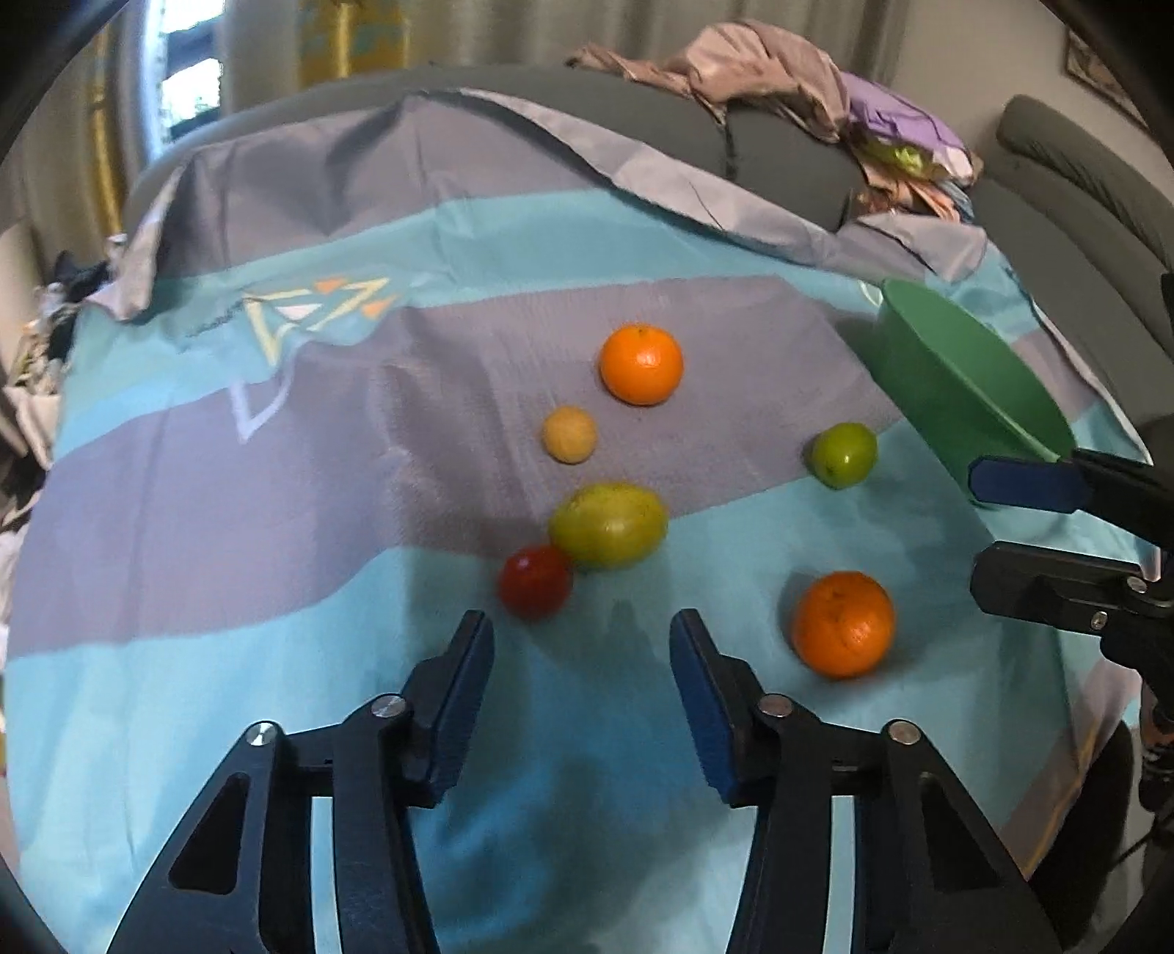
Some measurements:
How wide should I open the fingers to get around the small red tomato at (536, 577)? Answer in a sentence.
From the image, the width of the small red tomato at (536, 577) is estimated at 2.7 cm.
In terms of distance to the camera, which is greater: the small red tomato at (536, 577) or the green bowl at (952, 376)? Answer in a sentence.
In this photo, of the small red tomato at (536, 577) and the green bowl at (952, 376), the more distant one is the green bowl.
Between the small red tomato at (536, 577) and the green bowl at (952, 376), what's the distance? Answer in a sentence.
The vector from the small red tomato at (536, 577) to the green bowl at (952, 376) has a length of 24.7 cm.
